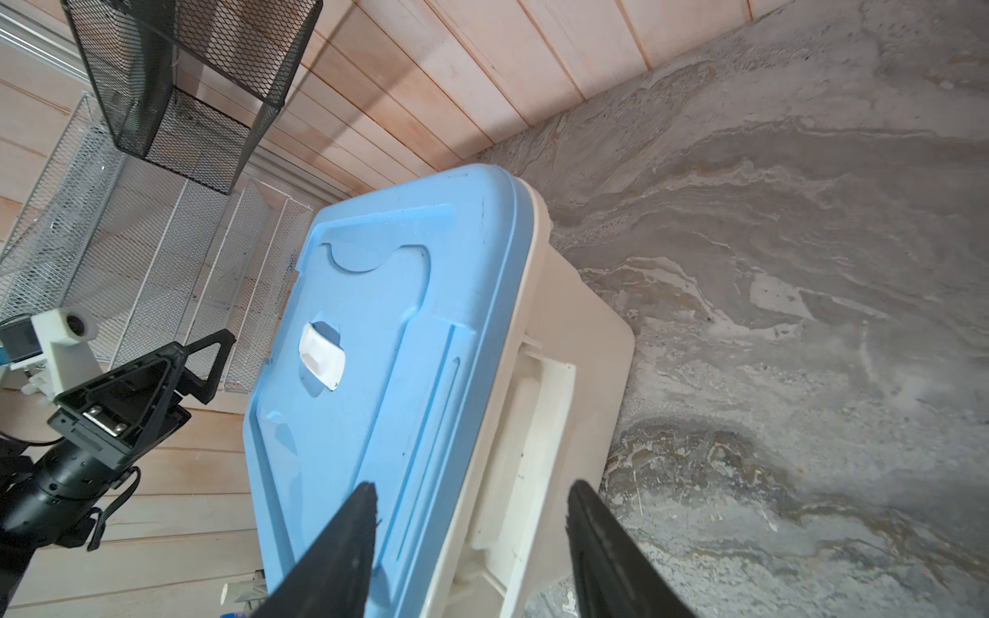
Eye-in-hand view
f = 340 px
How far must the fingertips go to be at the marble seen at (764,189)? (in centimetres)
27.6
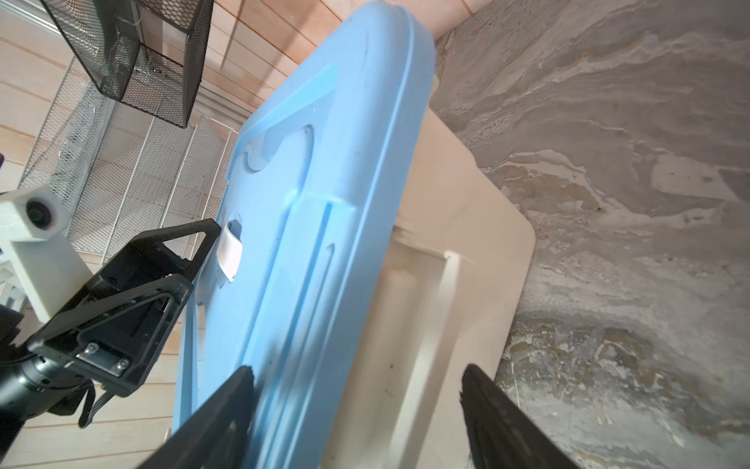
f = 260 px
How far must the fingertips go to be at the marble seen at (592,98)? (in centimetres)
24.0
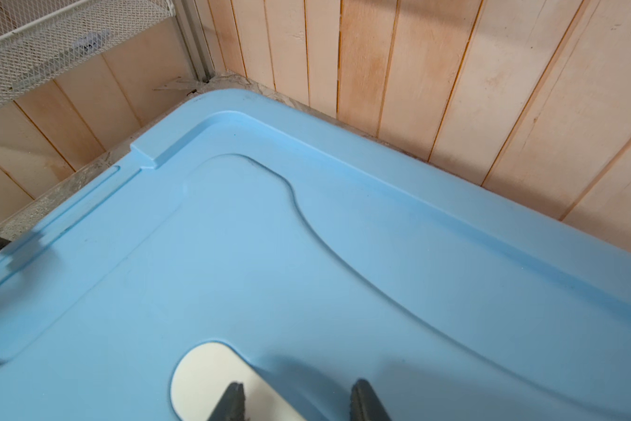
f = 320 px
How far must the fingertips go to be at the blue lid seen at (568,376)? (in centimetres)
8.5
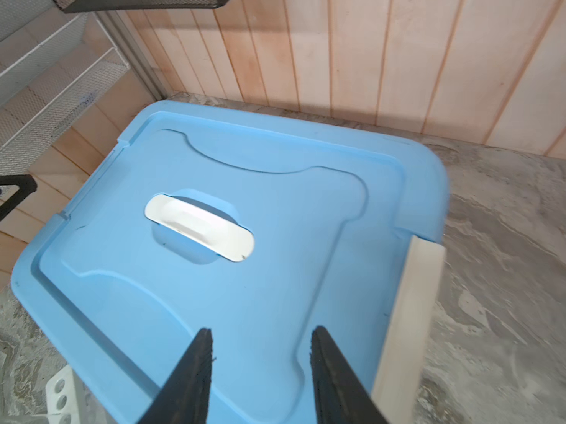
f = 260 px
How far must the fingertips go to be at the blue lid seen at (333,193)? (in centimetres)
11.8
